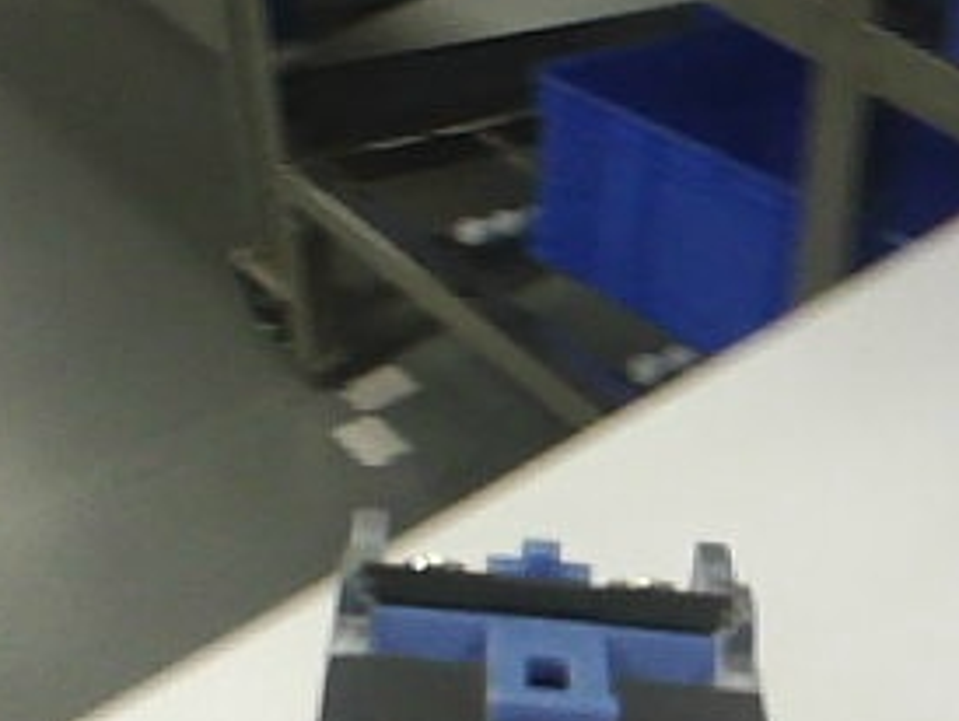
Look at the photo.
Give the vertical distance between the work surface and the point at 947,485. 0.0 in.
